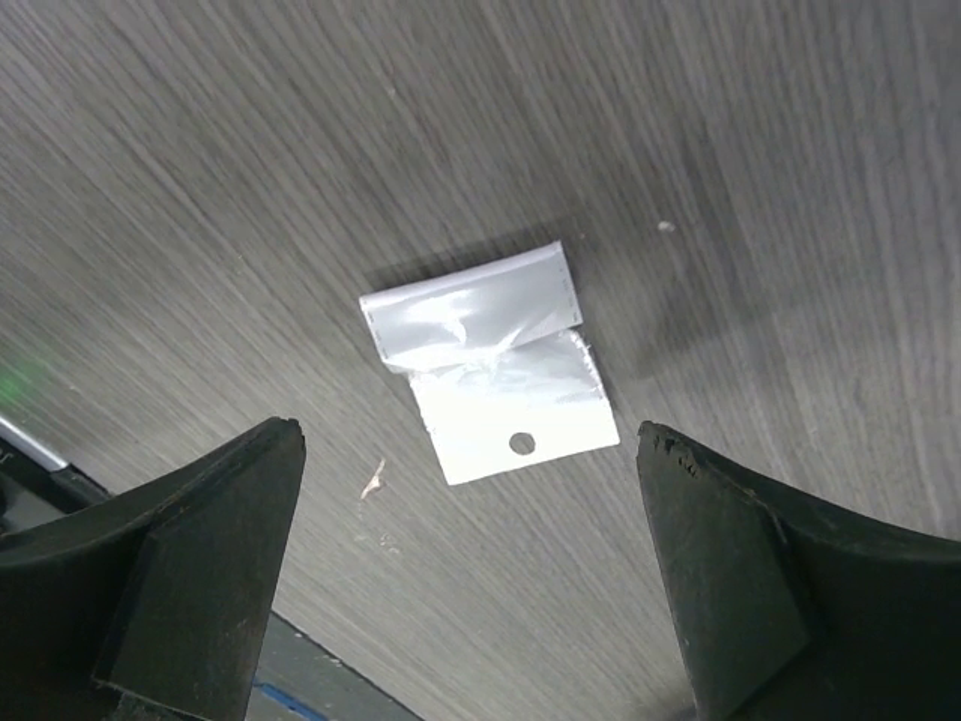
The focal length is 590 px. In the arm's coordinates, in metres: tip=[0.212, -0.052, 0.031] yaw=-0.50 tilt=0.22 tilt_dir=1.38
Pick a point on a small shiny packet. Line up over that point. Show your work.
Small shiny packet: pixel (488, 361)
Spot straight below the gripper: (472, 397)
Offset right in the picture ≈ 0.004 m
Offset up in the picture ≈ 0.014 m
Picture right, in the arm's axes = (cos(yaw), sin(yaw)) = (cos(-0.50), sin(-0.50)) = (0.878, -0.479)
Picture up, in the arm's axes = (-sin(yaw), cos(yaw)) = (0.479, 0.878)
Move = offset right × picture right + offset up × picture up = 0.004 × (0.878, -0.479) + 0.014 × (0.479, 0.878) = (0.010, 0.010) m
Target = tip + move = (0.212, -0.052) + (0.010, 0.010) = (0.222, -0.042) m
Distance to move = √(0.010² + 0.010²) = 0.014 m
Already lined up (within 0.02 m)? 0.014 < 0.02, so yes
